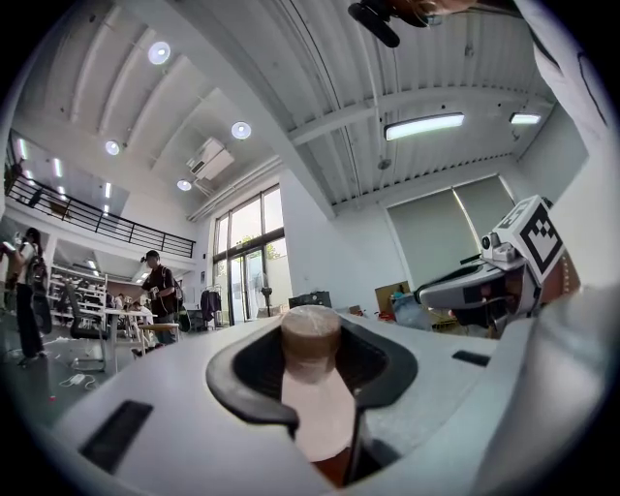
### Which one's further back, the surface at x=256, y=248 or the surface at x=318, y=230?
the surface at x=256, y=248

### The surface at x=333, y=172: less than 100 centimetres from camera? Yes or no?
no

### How far into the scene is the surface at x=337, y=217, counting from the camera? Give it in cm. Round it. Write numbers in words.
three hundred twenty-five centimetres

### How far off is the surface at x=173, y=267 from whoever took this picture? Give it in cm. Round it. Write numbers in words.
four hundred sixty-four centimetres

### As seen in the photo, which lies farther from the camera: the surface at x=205, y=325 or the surface at x=422, y=220?
the surface at x=205, y=325

### Kindly provide the distance between the surface at x=205, y=325 and the surface at x=256, y=248. Give it in cm. Round it. Write numbers in words.
three hundred fifty-four centimetres

### Measure how far the surface at x=173, y=267 and the surface at x=333, y=172 are from each other. Give it in cm. Round it. Write numbers in words.
six hundred sixty-seven centimetres

